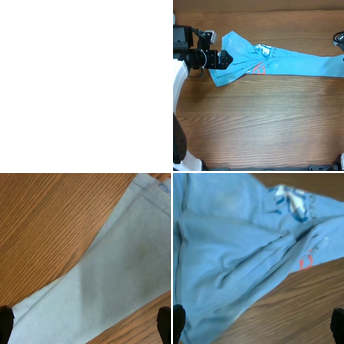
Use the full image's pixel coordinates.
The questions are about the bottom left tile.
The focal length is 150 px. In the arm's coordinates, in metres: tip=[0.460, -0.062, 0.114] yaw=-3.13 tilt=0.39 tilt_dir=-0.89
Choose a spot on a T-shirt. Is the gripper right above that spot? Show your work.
T-shirt: at (138, 263)
Where the gripper would land: (107, 272)
Gap right in the image ≈ 0.040 m
Gap up in the image ≈ 0.015 m
Image right, in the arm's axes = (cos(yaw), sin(yaw)) = (cos(-3.13), sin(-3.13)) = (-1.000, -0.012)
Image up, in the arm's axes = (-sin(yaw), cos(yaw)) = (0.012, -1.000)
Move = gap right × image right + gap up × image up = 0.040 × (-1.000, -0.012) + 0.015 × (0.012, -1.000) = (-0.040, -0.015) m
Goal = tip + move = (0.460, -0.062) + (-0.040, -0.015) = (0.420, -0.077) m
Length of the move = √((-0.040)² + (-0.015)²) = 0.043 m
Lined up (within 0.02 m)? 0.043 ≥ 0.02, so no
